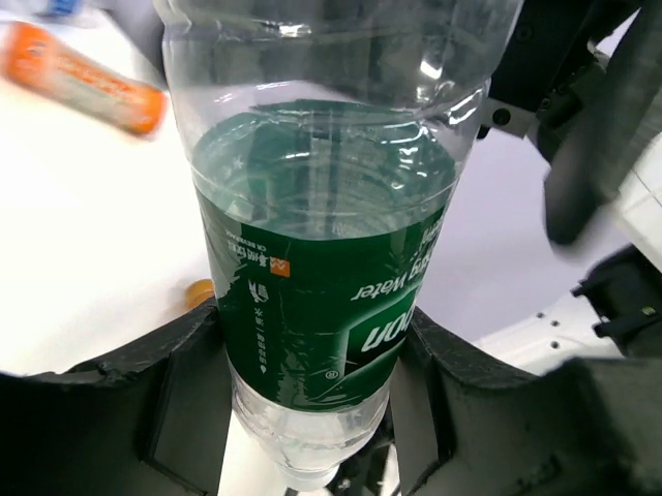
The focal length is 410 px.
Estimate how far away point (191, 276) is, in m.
0.503
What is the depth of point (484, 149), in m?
0.632
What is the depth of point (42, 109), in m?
0.474
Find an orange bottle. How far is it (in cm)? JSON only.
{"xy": [39, 62], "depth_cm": 45.0}
